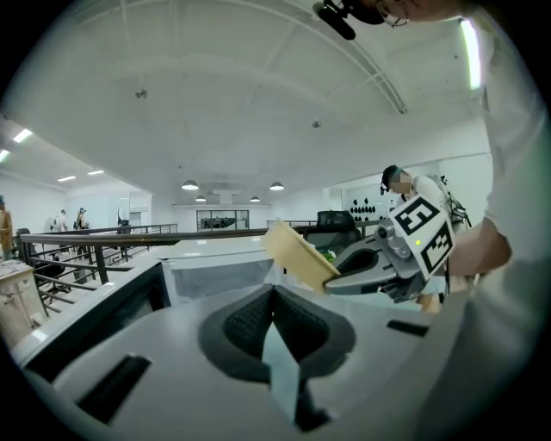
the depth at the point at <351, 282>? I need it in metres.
0.154 m
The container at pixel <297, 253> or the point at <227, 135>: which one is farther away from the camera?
the point at <227, 135>
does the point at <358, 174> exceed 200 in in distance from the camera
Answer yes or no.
no
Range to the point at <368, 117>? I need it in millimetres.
2333 mm
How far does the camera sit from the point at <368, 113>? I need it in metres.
2.201 m
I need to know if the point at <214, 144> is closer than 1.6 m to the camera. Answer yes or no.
no
